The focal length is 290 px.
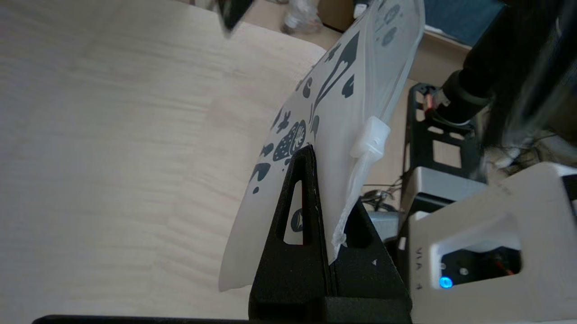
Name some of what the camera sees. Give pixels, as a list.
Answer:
- white slider (372, 137)

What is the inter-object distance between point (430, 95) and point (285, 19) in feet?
3.73

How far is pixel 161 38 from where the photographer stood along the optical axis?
32.1 cm

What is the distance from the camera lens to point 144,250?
0.22 metres

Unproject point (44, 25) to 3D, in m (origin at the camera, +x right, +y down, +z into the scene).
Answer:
(-0.245, -0.141, 0.293)

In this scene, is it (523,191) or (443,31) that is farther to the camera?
(443,31)

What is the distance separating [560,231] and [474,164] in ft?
1.09

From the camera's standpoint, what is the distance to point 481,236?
0.36m

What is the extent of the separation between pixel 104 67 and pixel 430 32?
4.340 ft

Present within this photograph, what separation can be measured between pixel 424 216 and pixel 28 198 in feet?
1.60

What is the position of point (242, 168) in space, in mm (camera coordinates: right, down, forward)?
(-43, 2, 271)

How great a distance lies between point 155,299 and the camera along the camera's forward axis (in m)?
0.20

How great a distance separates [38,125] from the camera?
0.24 meters

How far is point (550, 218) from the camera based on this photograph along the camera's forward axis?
257 millimetres

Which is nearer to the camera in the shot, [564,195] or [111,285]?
[111,285]

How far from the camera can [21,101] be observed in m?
0.25

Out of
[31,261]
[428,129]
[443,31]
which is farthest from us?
[443,31]

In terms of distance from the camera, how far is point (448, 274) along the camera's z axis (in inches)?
17.90
